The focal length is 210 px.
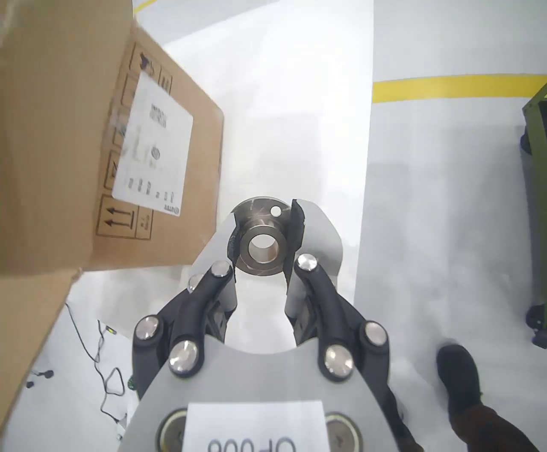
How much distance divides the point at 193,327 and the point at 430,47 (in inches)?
48.89

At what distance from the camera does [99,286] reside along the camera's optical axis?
389mm

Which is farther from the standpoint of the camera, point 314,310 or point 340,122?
point 340,122

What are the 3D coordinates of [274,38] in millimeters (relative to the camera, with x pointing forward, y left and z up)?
(317, -10, 290)

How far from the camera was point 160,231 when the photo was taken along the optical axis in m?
0.207

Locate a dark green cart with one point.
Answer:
[536, 127]

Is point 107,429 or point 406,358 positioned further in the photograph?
point 107,429

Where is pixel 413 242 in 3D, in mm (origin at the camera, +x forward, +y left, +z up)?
(689, -503, -82)

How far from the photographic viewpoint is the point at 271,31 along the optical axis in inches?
12.68

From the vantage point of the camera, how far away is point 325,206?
0.792ft

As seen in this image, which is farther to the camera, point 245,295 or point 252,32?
point 252,32

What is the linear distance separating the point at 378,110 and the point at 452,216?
1.614 feet

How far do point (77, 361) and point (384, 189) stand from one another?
207.1 cm

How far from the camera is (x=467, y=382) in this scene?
55.5 cm

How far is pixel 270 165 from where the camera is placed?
0.280 m

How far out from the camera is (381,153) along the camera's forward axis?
78.1 centimetres

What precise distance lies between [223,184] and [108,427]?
1.722 metres

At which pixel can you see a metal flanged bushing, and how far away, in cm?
[256, 209], 12.5 cm

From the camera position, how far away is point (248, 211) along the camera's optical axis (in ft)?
0.410
